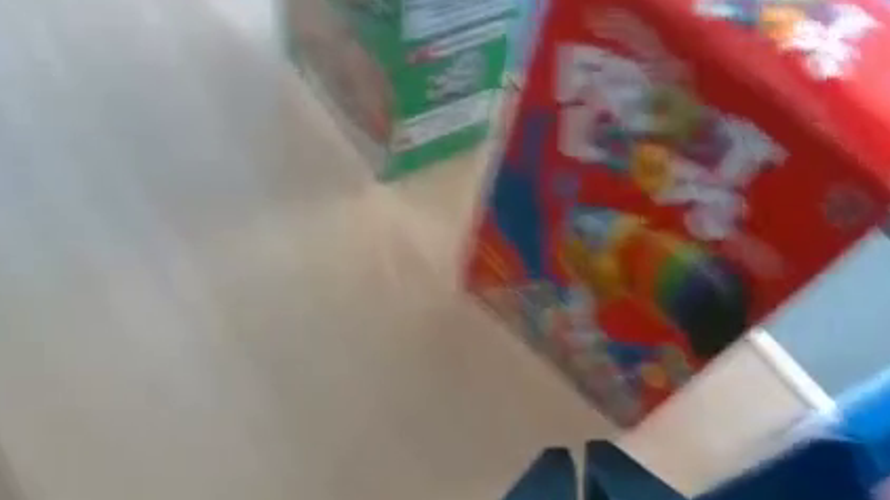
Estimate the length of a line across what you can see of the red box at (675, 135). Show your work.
Real size ≈ 6.9 cm
Endpoints: (544, 15), (823, 269)
Size in the image = √((823 − 544)² + (269 − 15)²) = 377 px
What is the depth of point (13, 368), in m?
0.177
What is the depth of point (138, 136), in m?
0.213
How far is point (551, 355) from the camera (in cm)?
20.4
